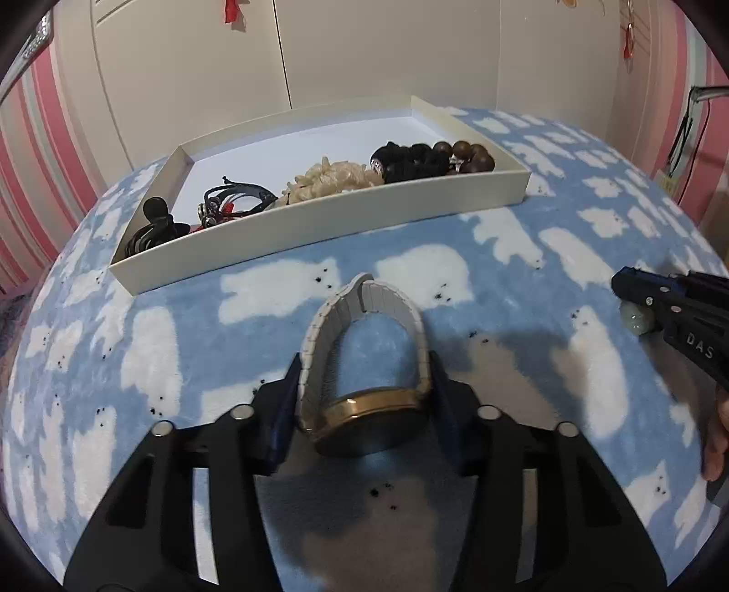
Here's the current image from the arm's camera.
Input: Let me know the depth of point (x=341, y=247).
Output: Close to 0.185m.
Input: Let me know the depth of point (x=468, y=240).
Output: Close to 0.185m.
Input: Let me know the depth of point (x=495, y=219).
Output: Close to 0.199m.
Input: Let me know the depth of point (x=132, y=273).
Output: Close to 0.153m.
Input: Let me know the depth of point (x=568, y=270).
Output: Close to 0.163m.
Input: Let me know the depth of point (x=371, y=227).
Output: Close to 0.192m.
